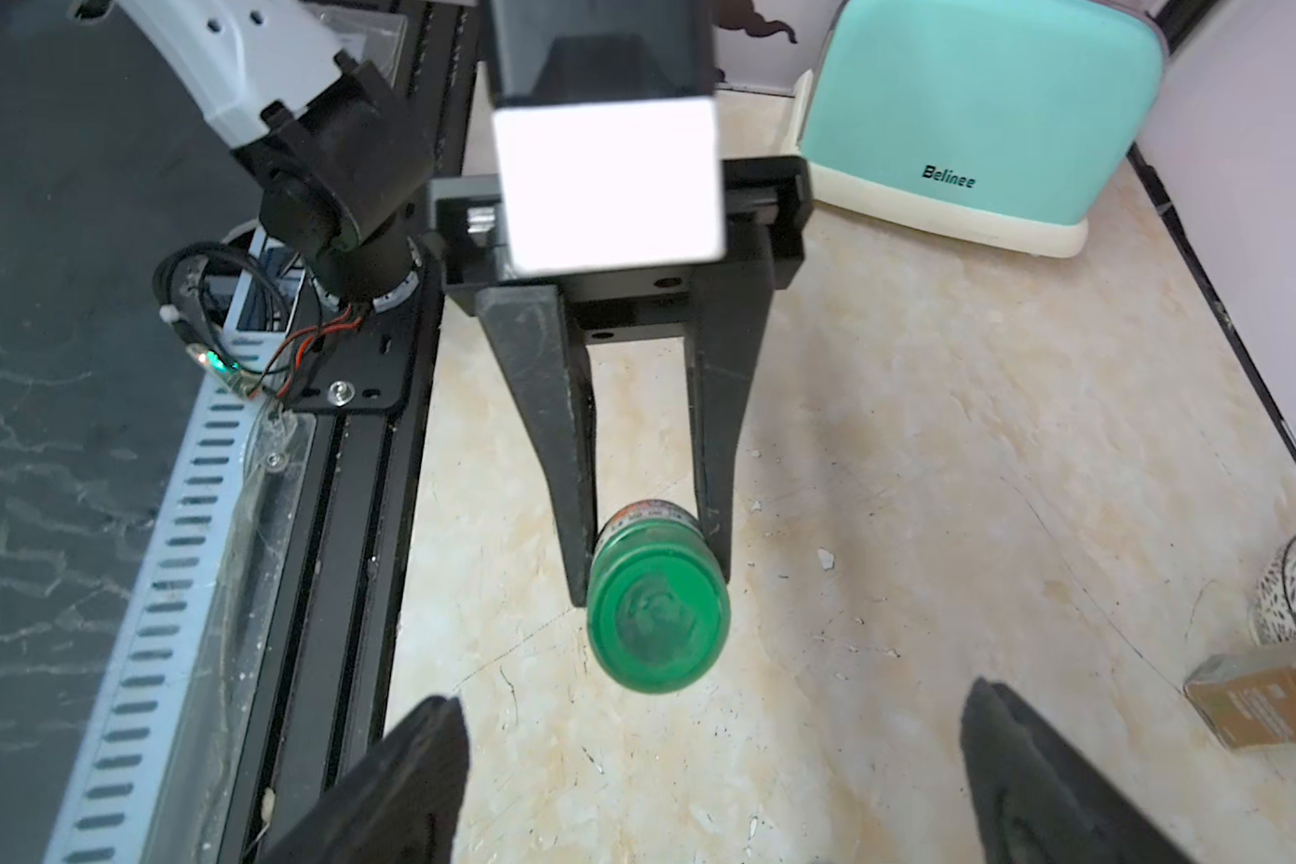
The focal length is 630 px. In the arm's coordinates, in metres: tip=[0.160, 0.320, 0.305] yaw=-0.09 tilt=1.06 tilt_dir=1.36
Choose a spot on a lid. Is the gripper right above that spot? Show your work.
Lid: at (655, 604)
Where the gripper would land: (591, 783)
Error right in the image ≈ -0.004 m
Error up in the image ≈ 0.027 m
Image right, in the arm's axes = (cos(yaw), sin(yaw)) = (cos(-0.09), sin(-0.09)) = (0.996, -0.090)
Image up, in the arm's axes = (-sin(yaw), cos(yaw)) = (0.090, 0.996)
Move = error right × image right + error up × image up = -0.004 × (0.996, -0.090) + 0.027 × (0.090, 0.996) = (-0.002, 0.027) m
New position = tip + move = (0.160, 0.320) + (-0.002, 0.027) = (0.158, 0.347) m
Length of the move = √((-0.002)² + 0.027²) = 0.027 m
Lined up (within 0.02 m)? 0.027 ≥ 0.02, so no
